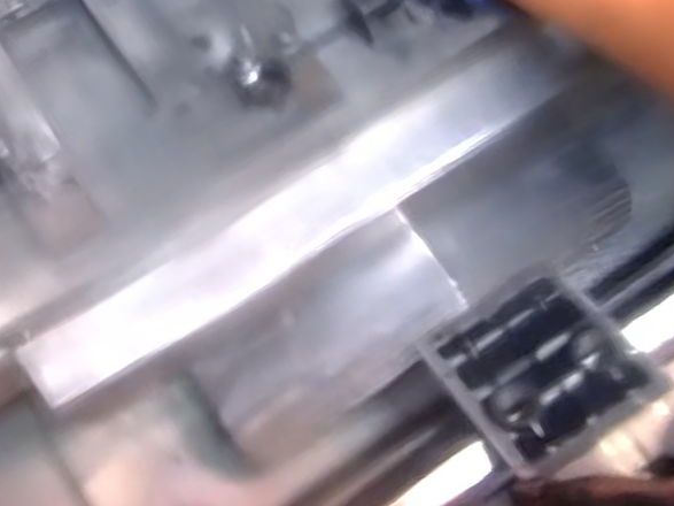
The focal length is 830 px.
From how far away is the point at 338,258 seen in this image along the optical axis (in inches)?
40.56

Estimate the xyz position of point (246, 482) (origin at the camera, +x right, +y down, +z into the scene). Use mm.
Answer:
(-130, 338, 1235)

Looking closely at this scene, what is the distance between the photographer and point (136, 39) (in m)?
0.88

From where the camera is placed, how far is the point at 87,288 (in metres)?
0.90

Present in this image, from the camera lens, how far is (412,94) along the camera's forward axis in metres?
0.95

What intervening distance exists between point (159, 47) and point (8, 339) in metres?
0.34

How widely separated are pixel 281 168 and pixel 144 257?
6.88 inches

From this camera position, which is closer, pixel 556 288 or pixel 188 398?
pixel 556 288

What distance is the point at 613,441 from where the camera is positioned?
4.305 ft

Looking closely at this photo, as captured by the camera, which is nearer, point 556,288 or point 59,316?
point 59,316

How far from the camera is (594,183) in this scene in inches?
46.97

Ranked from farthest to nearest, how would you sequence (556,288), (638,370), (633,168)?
(633,168) > (556,288) > (638,370)

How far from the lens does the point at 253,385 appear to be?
43.46 inches

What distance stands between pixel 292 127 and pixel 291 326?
29.4cm

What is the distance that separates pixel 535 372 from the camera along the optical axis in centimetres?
91.9

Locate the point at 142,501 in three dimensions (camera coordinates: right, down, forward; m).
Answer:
(-0.258, 0.336, 1.145)

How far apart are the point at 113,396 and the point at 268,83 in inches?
19.54

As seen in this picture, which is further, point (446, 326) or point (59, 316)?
point (446, 326)

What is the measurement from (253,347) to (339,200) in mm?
241

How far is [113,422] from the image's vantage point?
113.0 cm

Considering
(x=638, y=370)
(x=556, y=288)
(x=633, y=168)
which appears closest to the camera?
(x=638, y=370)

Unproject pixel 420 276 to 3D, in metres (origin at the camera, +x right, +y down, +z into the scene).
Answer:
(0.108, 0.030, 1.035)

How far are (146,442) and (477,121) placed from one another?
2.028 ft
